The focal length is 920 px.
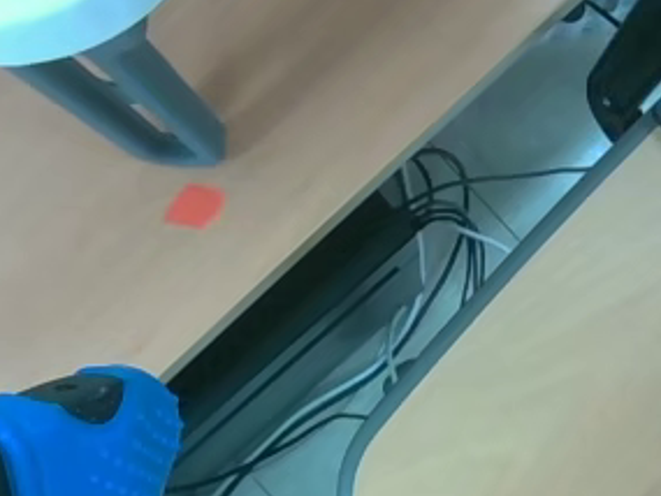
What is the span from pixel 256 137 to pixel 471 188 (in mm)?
614

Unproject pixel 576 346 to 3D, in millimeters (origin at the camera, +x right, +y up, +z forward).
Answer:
(116, -46, 421)

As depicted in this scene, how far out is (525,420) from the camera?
0.420 metres

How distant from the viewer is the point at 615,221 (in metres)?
0.426

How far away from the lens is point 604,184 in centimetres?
42.9

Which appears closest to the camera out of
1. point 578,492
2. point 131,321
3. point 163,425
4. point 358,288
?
point 163,425

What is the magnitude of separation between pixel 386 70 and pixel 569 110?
2.103 feet

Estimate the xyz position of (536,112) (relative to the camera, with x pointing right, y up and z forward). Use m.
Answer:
(0.234, 0.153, 1.043)

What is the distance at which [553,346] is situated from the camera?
1.385 ft

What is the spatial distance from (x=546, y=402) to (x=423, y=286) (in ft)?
1.953

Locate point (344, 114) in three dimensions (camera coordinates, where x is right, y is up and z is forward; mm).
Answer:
(8, 63, 455)

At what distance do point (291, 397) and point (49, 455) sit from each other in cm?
76.3

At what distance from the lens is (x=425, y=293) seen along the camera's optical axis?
3.458 feet

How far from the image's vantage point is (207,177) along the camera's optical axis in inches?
18.11

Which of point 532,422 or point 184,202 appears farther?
point 184,202

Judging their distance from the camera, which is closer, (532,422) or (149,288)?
(532,422)

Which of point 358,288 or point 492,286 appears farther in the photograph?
point 358,288

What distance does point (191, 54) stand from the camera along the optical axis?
46.7 centimetres

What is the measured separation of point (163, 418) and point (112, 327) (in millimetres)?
356

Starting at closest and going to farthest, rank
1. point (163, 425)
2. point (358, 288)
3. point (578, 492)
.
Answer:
point (163, 425)
point (578, 492)
point (358, 288)

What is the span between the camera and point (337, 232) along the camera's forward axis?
0.599 meters

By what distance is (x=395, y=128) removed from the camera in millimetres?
451

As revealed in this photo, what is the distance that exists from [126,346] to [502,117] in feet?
2.243
